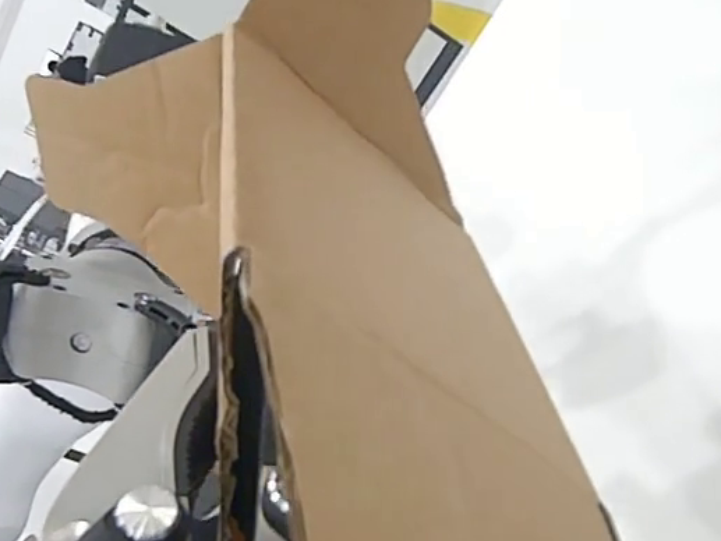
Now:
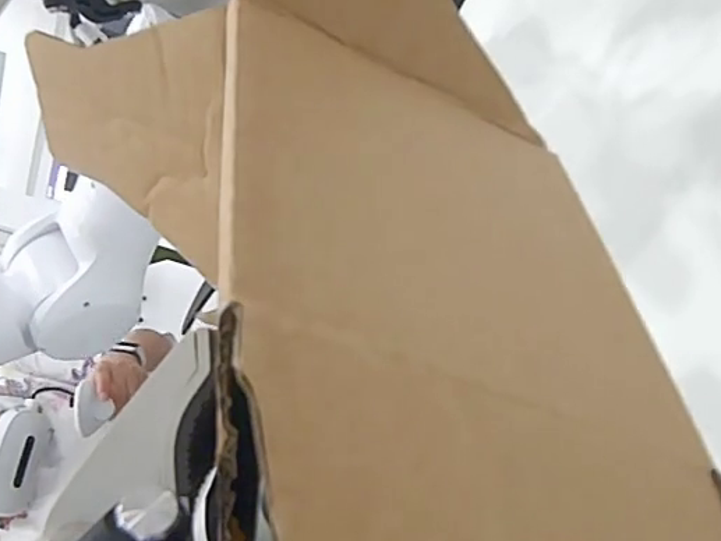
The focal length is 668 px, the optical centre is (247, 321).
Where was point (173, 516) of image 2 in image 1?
on the gripper
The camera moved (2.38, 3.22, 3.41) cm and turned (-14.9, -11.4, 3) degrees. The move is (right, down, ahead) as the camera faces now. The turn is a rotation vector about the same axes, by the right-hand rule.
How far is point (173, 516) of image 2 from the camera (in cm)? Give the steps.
Same point in image 1: it moves with the camera, so can't triangulate
Depth ~ 8.3 cm
